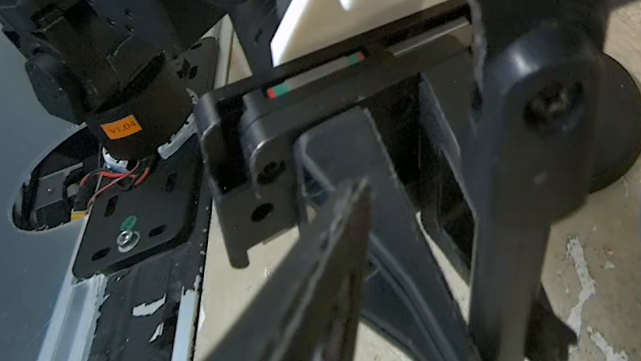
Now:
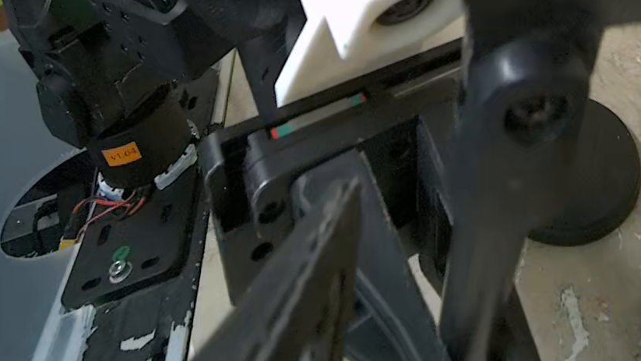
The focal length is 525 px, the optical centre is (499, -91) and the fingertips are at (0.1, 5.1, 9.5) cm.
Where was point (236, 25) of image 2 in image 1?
out of view
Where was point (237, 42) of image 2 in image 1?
[227, 8]
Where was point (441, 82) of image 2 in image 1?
[443, 39]
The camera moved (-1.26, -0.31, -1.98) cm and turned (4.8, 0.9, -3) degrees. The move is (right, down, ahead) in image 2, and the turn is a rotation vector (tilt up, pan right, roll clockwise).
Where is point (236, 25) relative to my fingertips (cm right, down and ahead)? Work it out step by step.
Same point in image 1: out of view, so can't triangulate
Depth by eye ≈ 22.5 cm
Right of the camera ≈ -11.3 cm
Down from the camera ≈ 4.6 cm
Offset = (right, down, depth) − fingertips = (-11.3, 4.6, 22.5) − (0.1, 5.1, 9.5) = (-11.4, -0.5, 13.0) cm
Would closing now pinch that exact spot? no
